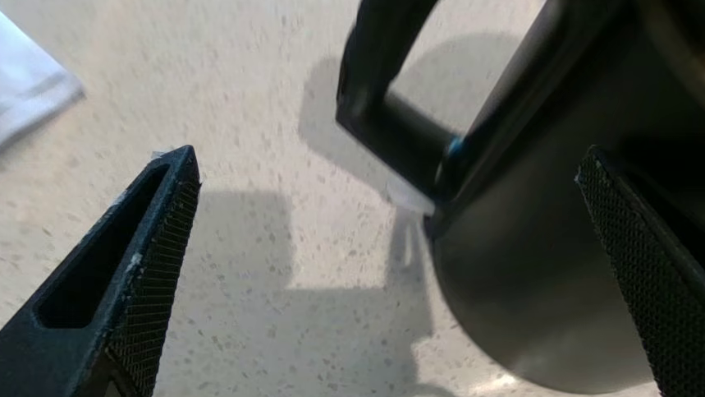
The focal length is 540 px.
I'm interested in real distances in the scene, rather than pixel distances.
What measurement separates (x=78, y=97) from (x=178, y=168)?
24.5 cm

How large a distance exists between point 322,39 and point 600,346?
24.3cm

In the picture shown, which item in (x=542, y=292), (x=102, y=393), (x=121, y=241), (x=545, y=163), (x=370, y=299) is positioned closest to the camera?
(x=102, y=393)

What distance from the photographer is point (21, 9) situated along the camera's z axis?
1.140 ft

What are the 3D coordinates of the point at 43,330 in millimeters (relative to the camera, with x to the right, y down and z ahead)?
(-44, 19, 76)

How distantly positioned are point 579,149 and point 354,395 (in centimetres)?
16.4

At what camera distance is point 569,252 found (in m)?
0.176

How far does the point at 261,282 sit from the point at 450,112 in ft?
0.495

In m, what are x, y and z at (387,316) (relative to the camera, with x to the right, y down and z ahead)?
(0.018, 0.060, 0.273)

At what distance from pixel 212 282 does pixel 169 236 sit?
6.79 inches

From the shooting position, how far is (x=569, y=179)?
0.159m

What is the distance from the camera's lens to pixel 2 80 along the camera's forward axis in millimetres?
313

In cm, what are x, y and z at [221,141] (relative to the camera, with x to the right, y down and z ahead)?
(-7.7, -3.4, 31.1)

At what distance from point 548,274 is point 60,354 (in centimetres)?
16.1

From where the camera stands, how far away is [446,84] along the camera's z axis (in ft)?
1.093

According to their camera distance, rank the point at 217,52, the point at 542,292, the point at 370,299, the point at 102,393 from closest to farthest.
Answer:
the point at 102,393 < the point at 542,292 < the point at 370,299 < the point at 217,52

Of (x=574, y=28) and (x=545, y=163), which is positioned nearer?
(x=574, y=28)

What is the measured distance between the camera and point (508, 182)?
187 mm

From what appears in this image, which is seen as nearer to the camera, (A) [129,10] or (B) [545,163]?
(B) [545,163]

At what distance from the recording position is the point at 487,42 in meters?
0.348

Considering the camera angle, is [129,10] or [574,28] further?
[129,10]

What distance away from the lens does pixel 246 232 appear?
11.35 inches

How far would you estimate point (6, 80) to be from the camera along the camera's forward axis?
1.027ft
